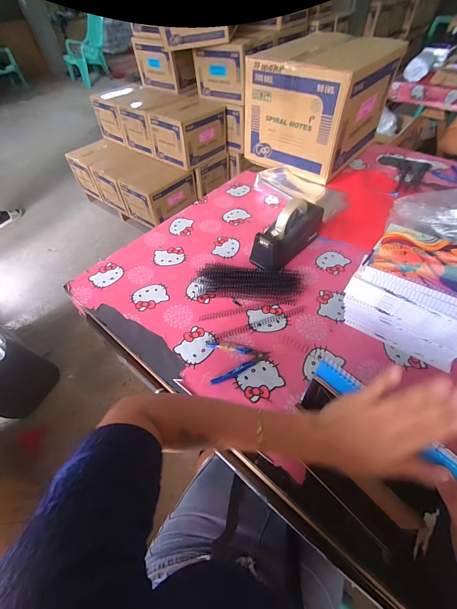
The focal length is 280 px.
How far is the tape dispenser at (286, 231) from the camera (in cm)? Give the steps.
Edges: (256, 267), (318, 205)
True size across the view ≈ 21.3 cm
Size in the image = √((318 - 256)² + (267 - 205)²) = 88 px
Distance = focal length · true size / size in the image = 280 · 21.3 / 88 = 67.8 cm
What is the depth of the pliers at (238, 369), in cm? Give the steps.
Edges: (210, 384), (267, 353)
True size across the view ≈ 12.4 cm
Size in the image = √((267 - 210)² + (384 - 353)²) = 65 px
Distance = focal length · true size / size in the image = 280 · 12.4 / 65 = 53.4 cm
